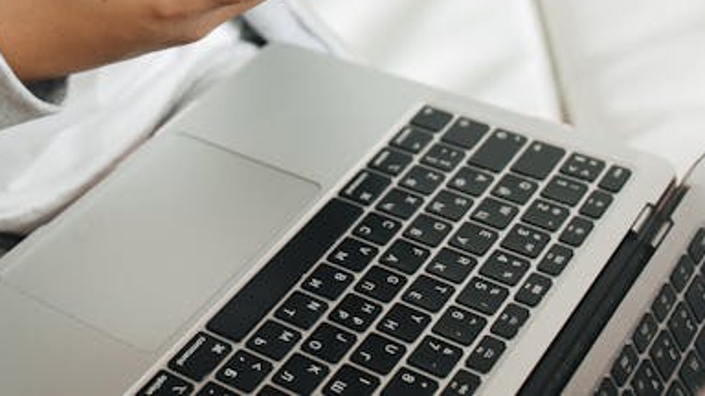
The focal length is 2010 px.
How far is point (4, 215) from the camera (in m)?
0.862
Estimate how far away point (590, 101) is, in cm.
107.4
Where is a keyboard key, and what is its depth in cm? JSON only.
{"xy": [283, 270], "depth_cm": 78.3}
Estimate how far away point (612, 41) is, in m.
1.112
